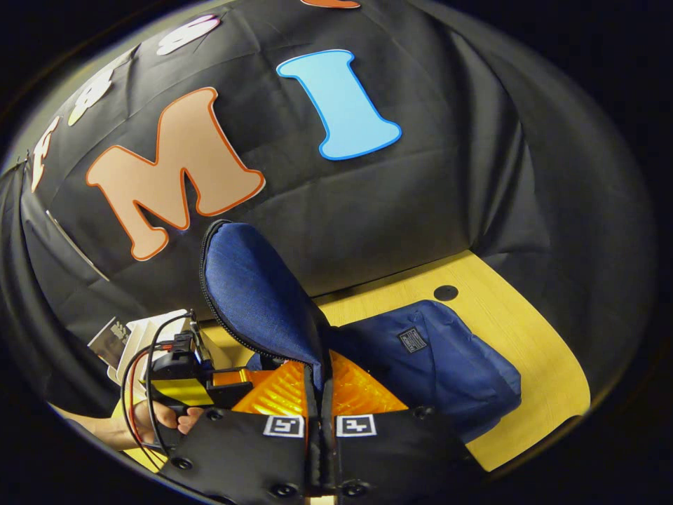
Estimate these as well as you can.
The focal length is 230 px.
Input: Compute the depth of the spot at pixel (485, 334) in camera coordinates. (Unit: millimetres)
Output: About 349 mm
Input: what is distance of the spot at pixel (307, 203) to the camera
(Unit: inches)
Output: About 19.0 in
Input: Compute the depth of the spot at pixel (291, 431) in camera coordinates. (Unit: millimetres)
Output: About 56 mm
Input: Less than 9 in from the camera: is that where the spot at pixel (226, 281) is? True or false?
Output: True
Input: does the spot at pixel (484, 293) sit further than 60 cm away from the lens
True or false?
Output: False
